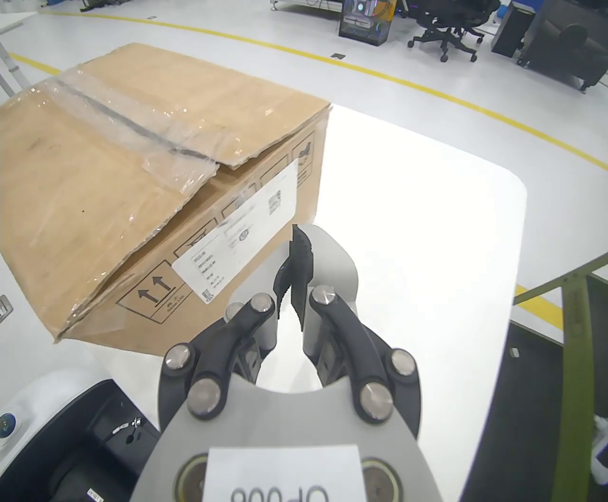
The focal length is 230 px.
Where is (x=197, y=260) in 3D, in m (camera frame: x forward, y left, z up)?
(0.157, 0.065, -0.011)

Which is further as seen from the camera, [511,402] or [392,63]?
[392,63]

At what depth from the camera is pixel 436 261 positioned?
29.5 centimetres

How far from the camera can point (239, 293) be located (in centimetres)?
9.5

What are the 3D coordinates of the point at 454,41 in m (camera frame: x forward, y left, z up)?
(2.039, -1.647, 2.034)

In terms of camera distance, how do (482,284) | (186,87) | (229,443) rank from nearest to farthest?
(229,443) → (186,87) → (482,284)

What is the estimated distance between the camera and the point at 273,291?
95 millimetres

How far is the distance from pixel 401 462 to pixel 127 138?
22.9 centimetres

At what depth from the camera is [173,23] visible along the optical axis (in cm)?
258.0

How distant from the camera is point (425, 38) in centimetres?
210.4

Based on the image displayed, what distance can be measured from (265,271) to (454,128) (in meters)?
1.962

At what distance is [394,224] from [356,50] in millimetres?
2607

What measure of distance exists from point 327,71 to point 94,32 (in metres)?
3.072

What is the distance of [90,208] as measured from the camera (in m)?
0.135

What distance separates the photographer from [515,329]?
68.2cm

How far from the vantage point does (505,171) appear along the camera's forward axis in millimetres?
377

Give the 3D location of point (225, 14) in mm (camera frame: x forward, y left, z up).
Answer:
(2692, 817, 2915)

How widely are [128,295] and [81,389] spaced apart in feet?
1.890

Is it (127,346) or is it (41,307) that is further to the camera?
(127,346)

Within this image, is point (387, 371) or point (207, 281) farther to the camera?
point (207, 281)

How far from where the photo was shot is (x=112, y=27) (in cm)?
261.1

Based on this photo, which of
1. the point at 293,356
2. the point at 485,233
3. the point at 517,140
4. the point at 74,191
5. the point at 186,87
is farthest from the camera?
the point at 517,140

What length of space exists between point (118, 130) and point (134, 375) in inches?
9.43
